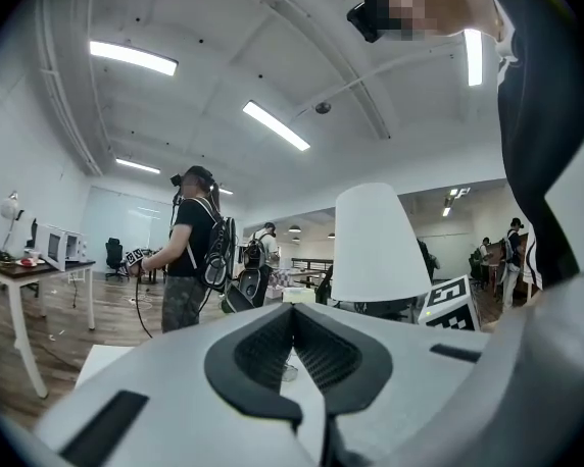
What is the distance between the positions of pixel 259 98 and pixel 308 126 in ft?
3.369

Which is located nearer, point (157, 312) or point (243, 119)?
point (157, 312)

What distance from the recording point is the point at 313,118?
7.759 ft

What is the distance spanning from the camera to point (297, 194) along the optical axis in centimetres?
397.0

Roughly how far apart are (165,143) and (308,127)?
3461 millimetres

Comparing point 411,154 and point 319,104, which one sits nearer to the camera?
point 319,104

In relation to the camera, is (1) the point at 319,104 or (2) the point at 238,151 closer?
(1) the point at 319,104

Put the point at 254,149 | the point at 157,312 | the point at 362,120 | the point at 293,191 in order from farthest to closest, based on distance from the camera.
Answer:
the point at 293,191 > the point at 254,149 > the point at 362,120 > the point at 157,312

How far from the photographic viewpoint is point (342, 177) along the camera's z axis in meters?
3.083

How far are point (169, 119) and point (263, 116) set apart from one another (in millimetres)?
2411

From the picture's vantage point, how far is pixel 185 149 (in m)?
3.235

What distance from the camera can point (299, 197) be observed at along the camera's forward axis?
3910 mm

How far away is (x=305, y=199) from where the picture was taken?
12.307ft

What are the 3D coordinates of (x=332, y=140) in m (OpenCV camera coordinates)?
(0.830, -1.931, 2.835)

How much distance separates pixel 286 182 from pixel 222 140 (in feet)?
6.701

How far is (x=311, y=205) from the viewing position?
11.837 feet

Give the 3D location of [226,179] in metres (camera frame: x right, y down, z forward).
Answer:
(-2.229, -1.812, 4.830)

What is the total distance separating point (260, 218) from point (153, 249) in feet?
11.216

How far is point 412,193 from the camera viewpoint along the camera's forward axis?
2.131 metres

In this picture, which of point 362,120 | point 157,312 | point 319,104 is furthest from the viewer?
point 362,120

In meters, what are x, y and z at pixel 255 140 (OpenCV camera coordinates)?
(-0.820, -2.106, 3.111)

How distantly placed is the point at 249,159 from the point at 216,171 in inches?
52.48

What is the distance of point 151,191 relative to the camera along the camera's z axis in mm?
3455
